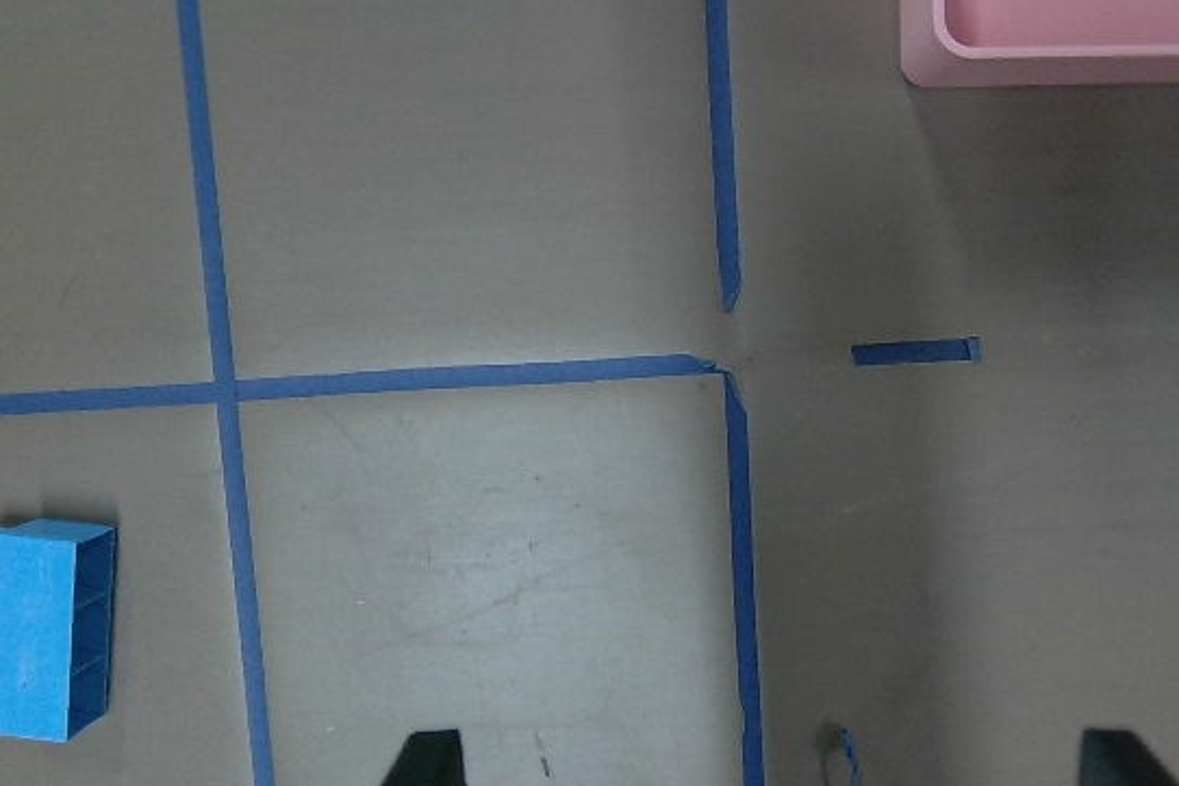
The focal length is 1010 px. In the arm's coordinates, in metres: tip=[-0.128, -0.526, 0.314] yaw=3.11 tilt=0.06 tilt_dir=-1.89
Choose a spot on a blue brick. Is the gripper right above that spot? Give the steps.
Blue brick: pixel (55, 630)
Where the gripper would land: (720, 469)
Gap right in the picture ~ -0.303 m
Gap up in the picture ~ -0.064 m
Picture right, in the arm's axes = (cos(yaw), sin(yaw)) = (cos(3.11), sin(3.11)) = (-1.000, 0.032)
Picture up, in the arm's axes = (-sin(yaw), cos(yaw)) = (-0.032, -1.000)
Move = gap right * picture right + gap up * picture up = -0.303 * (-1.000, 0.032) + (-0.064) * (-0.032, -1.000) = (0.305, 0.054) m
New position = tip + move = (-0.128, -0.526) + (0.305, 0.054) = (0.177, -0.472) m
Distance to move = sqrt(0.305**2 + 0.054**2) = 0.310 m
Lined up (within 0.02 m)? 0.310 >= 0.02, so no
